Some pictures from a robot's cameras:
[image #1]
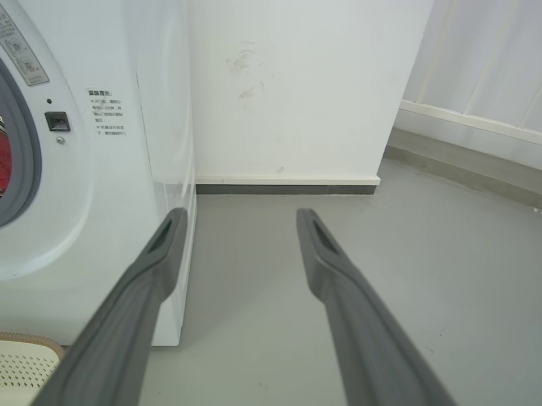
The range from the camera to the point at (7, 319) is 43 cm.
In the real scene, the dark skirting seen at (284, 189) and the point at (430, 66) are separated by 95 cm, point to point.
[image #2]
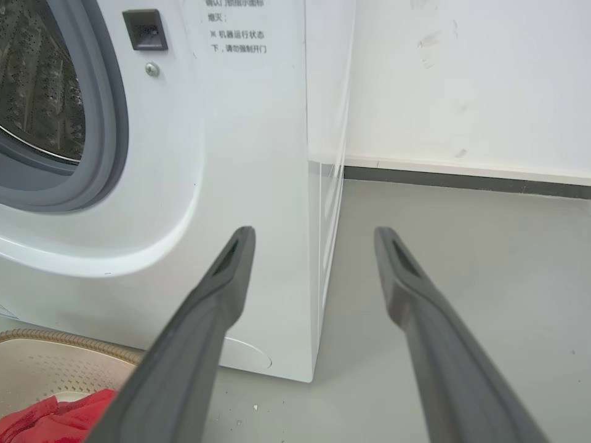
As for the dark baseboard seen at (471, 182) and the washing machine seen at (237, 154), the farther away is the dark baseboard.
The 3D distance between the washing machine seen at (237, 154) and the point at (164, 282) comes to 20 cm.
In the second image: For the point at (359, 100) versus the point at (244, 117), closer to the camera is the point at (244, 117).
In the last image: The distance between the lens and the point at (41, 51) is 53 cm.
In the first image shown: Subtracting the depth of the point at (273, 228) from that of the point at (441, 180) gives 37 cm.
